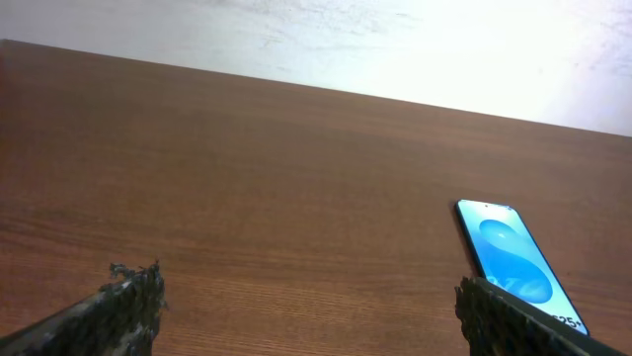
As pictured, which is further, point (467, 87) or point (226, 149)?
point (467, 87)

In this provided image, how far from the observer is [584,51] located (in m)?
0.550

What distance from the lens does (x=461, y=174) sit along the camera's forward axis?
449 mm

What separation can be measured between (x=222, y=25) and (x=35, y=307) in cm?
48.0

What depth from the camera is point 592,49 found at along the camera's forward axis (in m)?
0.548

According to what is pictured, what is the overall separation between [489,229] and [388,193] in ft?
0.385

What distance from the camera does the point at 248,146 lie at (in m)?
0.424

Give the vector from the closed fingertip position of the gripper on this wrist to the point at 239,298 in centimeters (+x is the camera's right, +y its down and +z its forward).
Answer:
(-6.1, 6.2, 16.2)

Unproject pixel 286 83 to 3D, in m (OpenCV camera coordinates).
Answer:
(-0.056, -0.178, 0.600)

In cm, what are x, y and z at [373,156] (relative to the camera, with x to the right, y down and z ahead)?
(8.0, -3.1, 45.3)

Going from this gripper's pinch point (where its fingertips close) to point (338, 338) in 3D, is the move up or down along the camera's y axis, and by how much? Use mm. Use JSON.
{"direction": "down", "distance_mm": 88}

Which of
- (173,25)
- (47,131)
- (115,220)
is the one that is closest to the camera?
(115,220)

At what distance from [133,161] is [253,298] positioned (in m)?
0.224

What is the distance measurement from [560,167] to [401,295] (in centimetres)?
40.6

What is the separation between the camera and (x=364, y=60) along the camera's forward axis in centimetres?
57.6

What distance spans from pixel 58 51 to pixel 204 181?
45.1 centimetres

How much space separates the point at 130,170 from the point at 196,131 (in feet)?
0.349

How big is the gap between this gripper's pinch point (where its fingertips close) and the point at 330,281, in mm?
196

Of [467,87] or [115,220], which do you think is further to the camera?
[467,87]

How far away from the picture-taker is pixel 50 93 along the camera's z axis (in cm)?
45.5

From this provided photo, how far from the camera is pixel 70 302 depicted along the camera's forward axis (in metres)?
0.234

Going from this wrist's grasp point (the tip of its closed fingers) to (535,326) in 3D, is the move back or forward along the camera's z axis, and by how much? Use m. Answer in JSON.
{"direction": "back", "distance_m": 0.028}

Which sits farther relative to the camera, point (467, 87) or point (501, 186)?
point (467, 87)

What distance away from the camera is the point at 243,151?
0.414m

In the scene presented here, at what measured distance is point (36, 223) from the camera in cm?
28.1

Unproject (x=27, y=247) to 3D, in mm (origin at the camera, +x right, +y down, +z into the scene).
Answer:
(-240, 57, 263)

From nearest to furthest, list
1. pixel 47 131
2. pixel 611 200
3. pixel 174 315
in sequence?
pixel 174 315
pixel 47 131
pixel 611 200
